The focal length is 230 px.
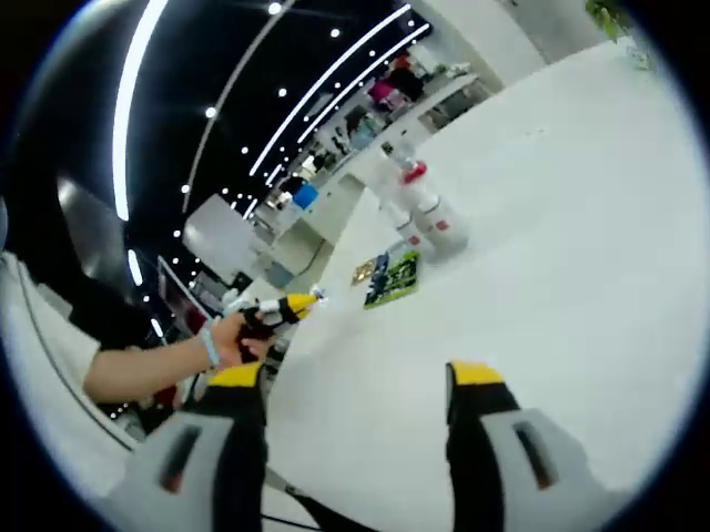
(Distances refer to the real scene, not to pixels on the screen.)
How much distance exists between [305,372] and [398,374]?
228mm

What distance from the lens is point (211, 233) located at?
12.576 ft

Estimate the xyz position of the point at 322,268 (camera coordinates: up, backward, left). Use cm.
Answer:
(-8.0, -318.7, 46.9)

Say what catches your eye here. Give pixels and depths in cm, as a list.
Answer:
- dark box (394, 279): 39.7 cm
- white bottles (430, 216): 29.8 cm

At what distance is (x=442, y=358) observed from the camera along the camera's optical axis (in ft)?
0.744

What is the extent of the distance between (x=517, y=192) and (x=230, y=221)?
480.5 cm

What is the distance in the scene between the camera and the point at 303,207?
3.059 metres

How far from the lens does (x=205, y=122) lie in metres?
2.327

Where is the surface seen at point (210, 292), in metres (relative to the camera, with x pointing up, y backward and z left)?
(-0.662, -4.511, 3.318)

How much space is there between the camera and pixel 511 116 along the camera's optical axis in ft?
1.432

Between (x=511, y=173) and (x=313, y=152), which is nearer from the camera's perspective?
(x=511, y=173)

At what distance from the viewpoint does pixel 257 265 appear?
414.8 centimetres

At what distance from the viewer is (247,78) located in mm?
2276

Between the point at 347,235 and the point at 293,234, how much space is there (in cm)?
311.6

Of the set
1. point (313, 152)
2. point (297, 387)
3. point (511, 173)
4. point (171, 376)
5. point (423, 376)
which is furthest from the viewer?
point (313, 152)

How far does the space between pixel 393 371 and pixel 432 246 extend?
18.8 centimetres

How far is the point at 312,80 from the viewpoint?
3.640m

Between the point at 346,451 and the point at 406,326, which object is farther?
the point at 406,326
